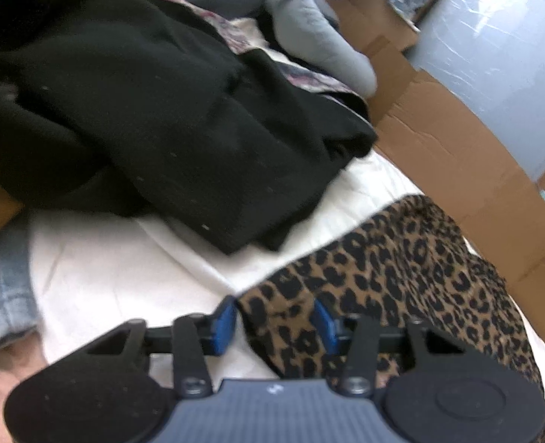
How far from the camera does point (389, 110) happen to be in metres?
0.544

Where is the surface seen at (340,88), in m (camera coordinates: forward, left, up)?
(0.278, -0.076, 0.150)

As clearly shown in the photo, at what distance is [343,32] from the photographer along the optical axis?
49.5 centimetres

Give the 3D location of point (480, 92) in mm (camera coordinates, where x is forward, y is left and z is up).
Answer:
(412, -435, 280)

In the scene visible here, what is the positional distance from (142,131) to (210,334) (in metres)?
0.093

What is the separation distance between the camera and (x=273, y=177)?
186mm

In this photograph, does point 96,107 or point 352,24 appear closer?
point 96,107

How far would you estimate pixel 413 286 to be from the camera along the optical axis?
24.7cm

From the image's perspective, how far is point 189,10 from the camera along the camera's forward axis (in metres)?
0.229

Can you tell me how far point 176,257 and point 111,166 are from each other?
0.216 feet

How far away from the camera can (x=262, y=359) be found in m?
0.140

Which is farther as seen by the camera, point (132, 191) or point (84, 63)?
point (132, 191)

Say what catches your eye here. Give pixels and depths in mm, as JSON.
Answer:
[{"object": "leopard-print garment", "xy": [409, 274], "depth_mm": 257}, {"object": "grey sleeve", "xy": [315, 37], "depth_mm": 363}, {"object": "white bed sheet", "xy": [128, 266], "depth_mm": 133}]

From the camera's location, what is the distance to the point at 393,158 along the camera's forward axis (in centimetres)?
56.9

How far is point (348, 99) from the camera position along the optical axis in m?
0.283

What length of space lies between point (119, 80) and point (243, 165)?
8.9 centimetres

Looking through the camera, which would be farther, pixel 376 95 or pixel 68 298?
pixel 376 95

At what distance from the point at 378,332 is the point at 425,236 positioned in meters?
0.277
